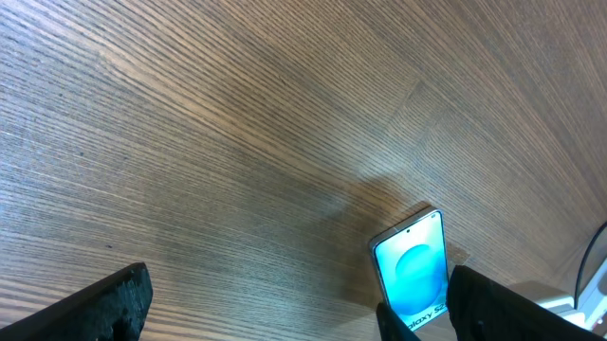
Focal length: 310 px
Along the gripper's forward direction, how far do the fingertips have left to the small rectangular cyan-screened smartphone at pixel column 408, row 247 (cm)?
Looks like 13.8 centimetres.
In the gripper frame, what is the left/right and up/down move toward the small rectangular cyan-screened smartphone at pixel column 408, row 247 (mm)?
Go 90 millimetres to the right and 103 millimetres down.
